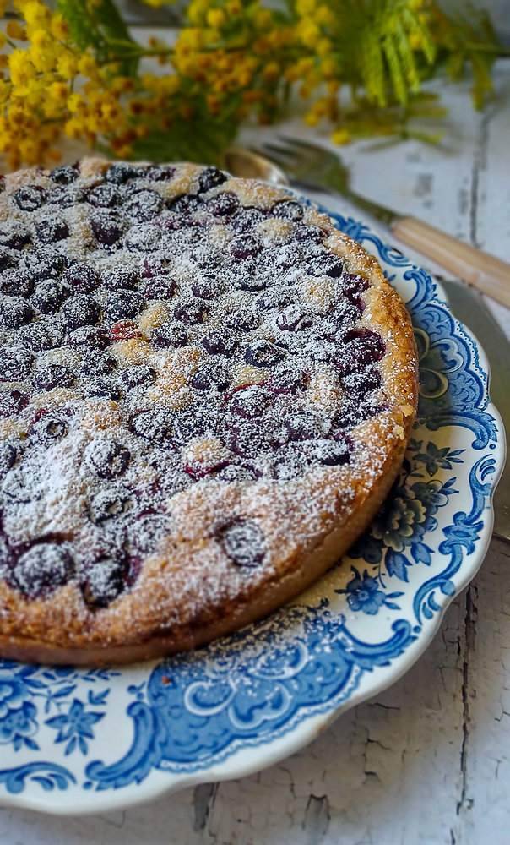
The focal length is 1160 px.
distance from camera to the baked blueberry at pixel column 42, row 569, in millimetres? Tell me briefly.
Maybe 269 mm.
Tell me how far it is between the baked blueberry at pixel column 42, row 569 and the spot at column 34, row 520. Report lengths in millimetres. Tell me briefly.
Approximately 15 mm.
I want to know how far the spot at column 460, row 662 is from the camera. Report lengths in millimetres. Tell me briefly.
292 mm from the camera.
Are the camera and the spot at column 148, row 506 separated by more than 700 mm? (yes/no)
no
